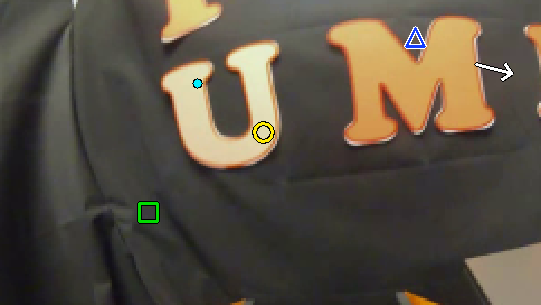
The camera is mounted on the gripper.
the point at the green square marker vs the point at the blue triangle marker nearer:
point at the blue triangle marker
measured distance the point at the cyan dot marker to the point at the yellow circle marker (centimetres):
24.1
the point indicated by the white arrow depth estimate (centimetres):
53.7
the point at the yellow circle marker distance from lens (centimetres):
72.5
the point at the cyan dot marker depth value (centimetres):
76.3
